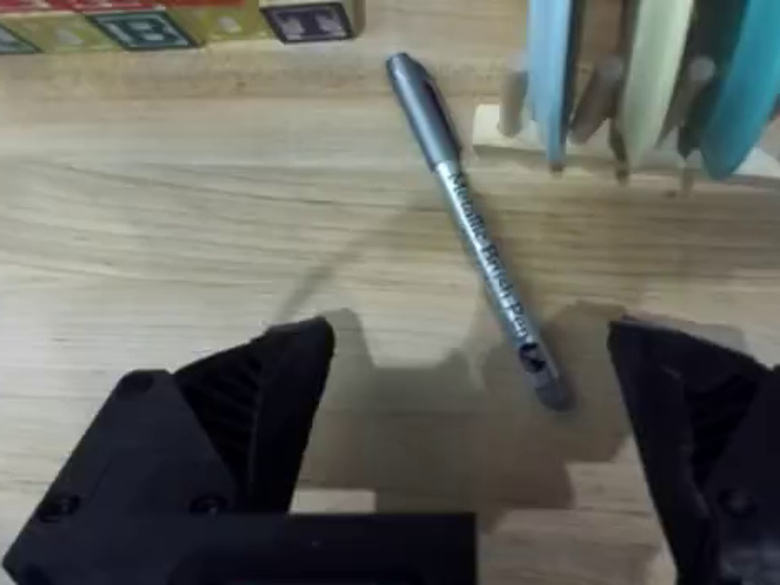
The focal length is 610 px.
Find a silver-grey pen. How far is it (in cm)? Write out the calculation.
Pixel: (420, 99)
Edges: (399, 54), (562, 408)
Apparent size = sqrt((562 - 399)^2 + (408 - 54)^2) = 390 px
Actual size: about 14.6 cm
Distance from the camera = focal length * actual size / apparent size = 610 * 14.6 / 390 = 22.8 cm
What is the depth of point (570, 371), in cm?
23.0
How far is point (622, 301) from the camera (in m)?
0.23
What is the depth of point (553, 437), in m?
0.23
